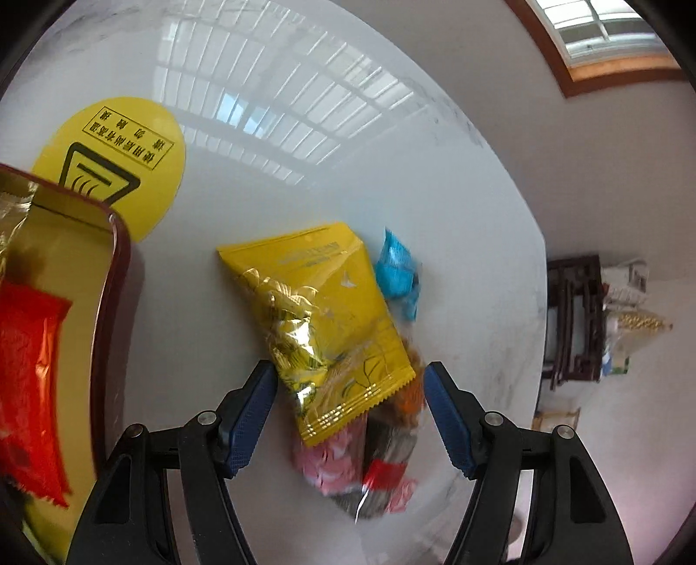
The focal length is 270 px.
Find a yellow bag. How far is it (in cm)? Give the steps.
Location: (330, 304)
Opposite edges: (284, 235), (364, 413)
Span in pixels = √((364 − 284)² + (413 − 235)²) = 195 px
Real span ≈ 9.4 cm
Distance from the camera = focal length × real span / span in pixels = 270 × 9.4 / 195 = 13.0 cm
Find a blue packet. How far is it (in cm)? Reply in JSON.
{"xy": [396, 270], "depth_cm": 15.4}
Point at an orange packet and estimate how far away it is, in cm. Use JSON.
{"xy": [411, 399], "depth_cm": 15.4}
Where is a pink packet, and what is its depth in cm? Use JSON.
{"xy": [317, 465], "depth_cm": 10.6}
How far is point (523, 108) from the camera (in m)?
0.661
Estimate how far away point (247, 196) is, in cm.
12.6
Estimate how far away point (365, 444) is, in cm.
12.4
